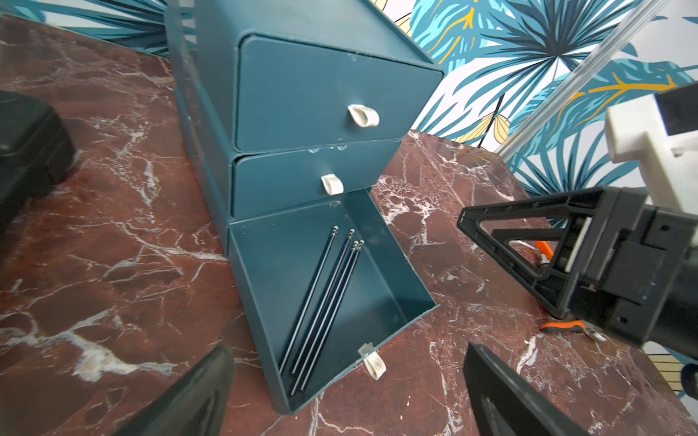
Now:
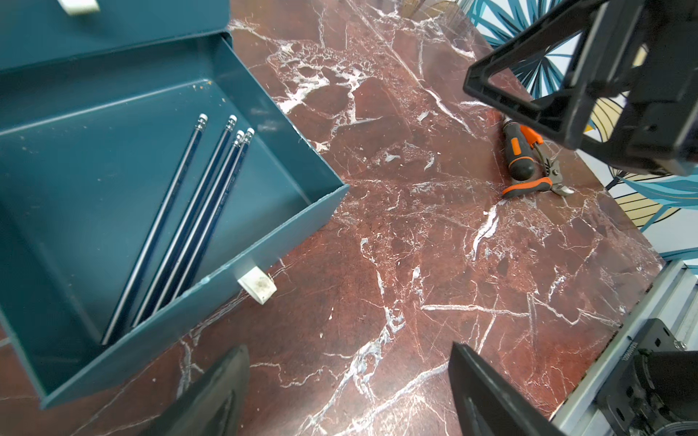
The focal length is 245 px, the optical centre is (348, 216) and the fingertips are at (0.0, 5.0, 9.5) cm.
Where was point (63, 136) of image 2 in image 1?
[262, 228]
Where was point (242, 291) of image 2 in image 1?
[360, 365]
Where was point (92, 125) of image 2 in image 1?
[277, 223]
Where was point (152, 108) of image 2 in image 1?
[307, 216]
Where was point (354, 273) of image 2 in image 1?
[425, 370]
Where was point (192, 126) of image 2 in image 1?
[329, 233]
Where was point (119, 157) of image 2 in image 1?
[289, 248]
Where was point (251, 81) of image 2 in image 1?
[373, 208]
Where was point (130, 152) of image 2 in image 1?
[295, 245]
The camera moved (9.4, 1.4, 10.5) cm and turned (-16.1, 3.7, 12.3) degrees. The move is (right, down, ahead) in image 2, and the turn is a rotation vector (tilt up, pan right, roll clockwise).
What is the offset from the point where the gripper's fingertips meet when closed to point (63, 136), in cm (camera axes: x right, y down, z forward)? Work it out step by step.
In image 1: (262, 228)
Lens distortion: small
Corrected for the turn = (262, 228) rotated by (16.1, -3.7, -12.3) degrees = (240, 179)
Shift in x = 240 - 63 = 177 px
Pixels from centre = 240 - 348 = -108 px
Depth = (focal length · move right - pixels from centre · move ahead) / shift = (245 · 9.4 - (-108) · 10.5) / 177 = (2303 - (-1134)) / 177 = 3437 / 177 = 19.4 cm
Right of the camera ≈ -22.7 cm
Down from the camera ≈ -6.0 cm
Offset = (right, down, depth) - fingertips = (-22.7, -6.0, 19.4) - (0.0, 5.0, 9.5) = (-22.7, -11.0, 9.9) cm
Between the fingers? no
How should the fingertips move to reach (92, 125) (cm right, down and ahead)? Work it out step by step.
In image 1: (277, 223)
Lens distortion: small
Corrected for the turn = (277, 223) rotated by (16.1, -3.7, -12.3) degrees = (253, 170)
Shift in x = 253 - 92 = 161 px
Pixels from centre = 253 - 348 = -95 px
Depth = (focal length · move right - pixels from centre · move ahead) / shift = (245 · 9.4 - (-95) · 10.5) / 161 = (2303 - (-997.5)) / 161 = 3300.5 / 161 = 20.5 cm
Right of the camera ≈ -21.5 cm
Down from the camera ≈ -7.2 cm
Offset = (right, down, depth) - fingertips = (-21.5, -7.2, 20.5) - (0.0, 5.0, 9.5) = (-21.5, -12.2, 11.0) cm
Between the fingers? no
